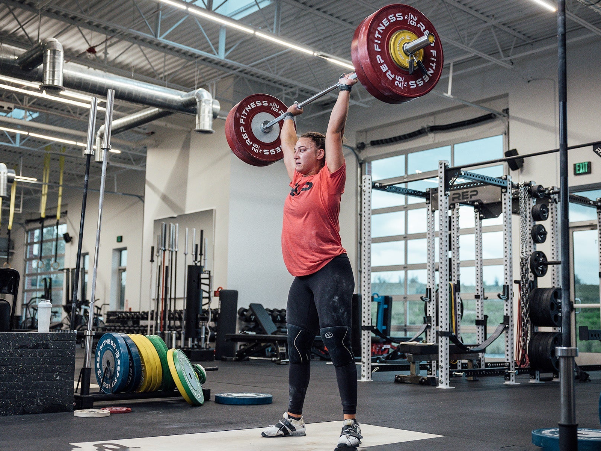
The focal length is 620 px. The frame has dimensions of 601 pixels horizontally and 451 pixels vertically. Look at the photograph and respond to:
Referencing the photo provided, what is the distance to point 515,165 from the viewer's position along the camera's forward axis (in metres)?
8.54

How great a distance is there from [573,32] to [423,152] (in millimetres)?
2874

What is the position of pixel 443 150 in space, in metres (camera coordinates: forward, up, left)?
(9.89, 1.19, -2.29)

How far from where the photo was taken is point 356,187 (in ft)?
35.7

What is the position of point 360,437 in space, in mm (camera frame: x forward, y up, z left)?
(2167, -741, -208)

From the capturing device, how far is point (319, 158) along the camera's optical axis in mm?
2502

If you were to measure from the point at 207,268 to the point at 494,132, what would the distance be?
5108mm

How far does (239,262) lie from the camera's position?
10264 mm

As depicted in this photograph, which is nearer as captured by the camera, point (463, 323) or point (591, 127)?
point (591, 127)

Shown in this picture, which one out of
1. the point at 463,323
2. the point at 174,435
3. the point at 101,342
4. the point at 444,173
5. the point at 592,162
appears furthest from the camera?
the point at 463,323

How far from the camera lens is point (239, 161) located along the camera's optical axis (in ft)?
34.3

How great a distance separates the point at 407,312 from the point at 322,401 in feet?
21.2

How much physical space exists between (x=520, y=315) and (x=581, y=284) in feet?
8.48

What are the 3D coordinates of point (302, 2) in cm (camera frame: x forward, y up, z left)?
(778, 280, -3)

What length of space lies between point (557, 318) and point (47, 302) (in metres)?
4.39

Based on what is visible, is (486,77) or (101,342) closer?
(101,342)

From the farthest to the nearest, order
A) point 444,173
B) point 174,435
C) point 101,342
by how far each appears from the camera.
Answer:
point 444,173 > point 101,342 > point 174,435

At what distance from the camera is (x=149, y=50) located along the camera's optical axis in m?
9.44

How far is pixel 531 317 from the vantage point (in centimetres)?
567

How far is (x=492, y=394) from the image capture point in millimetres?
4437

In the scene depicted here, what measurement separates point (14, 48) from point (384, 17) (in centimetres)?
629

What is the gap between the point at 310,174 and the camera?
8.20 ft

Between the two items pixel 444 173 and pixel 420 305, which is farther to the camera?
pixel 420 305
